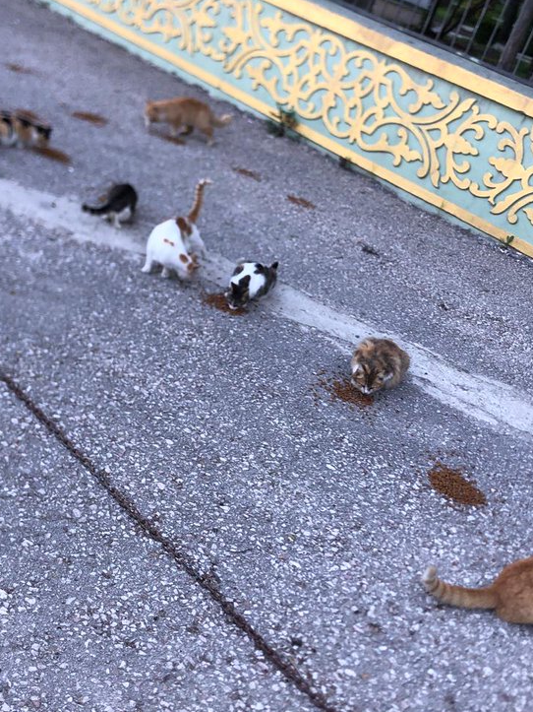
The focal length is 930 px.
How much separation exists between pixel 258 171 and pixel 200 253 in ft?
6.62

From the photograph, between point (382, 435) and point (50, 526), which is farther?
point (382, 435)

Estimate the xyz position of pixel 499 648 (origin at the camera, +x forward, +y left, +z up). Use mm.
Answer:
(3480, -858, -1080)

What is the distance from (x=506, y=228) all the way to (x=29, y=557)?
4.72 m

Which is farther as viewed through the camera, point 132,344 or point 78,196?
point 78,196

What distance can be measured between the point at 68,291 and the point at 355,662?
2998mm

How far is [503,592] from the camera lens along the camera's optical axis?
3.55m

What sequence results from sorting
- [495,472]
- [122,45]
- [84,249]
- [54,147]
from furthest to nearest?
[122,45]
[54,147]
[84,249]
[495,472]

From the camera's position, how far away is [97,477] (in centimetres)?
414

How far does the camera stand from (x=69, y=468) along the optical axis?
420 cm

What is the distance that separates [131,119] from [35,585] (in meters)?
5.66

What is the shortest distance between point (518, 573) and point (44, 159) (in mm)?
5013

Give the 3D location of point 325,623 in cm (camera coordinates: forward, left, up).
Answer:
(353, -22, -101)

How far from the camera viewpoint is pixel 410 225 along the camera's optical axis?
7308 millimetres

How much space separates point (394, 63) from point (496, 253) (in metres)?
1.90

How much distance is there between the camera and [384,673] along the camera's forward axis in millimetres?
3338

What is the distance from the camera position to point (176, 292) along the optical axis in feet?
18.6

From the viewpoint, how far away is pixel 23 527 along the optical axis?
387 centimetres

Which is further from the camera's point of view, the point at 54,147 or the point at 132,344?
the point at 54,147

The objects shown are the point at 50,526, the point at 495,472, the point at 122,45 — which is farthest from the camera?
the point at 122,45

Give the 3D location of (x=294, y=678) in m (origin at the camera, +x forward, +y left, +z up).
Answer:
(3.28, -0.10, -1.13)

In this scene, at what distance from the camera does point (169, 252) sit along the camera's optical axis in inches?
219

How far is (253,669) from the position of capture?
3.33m
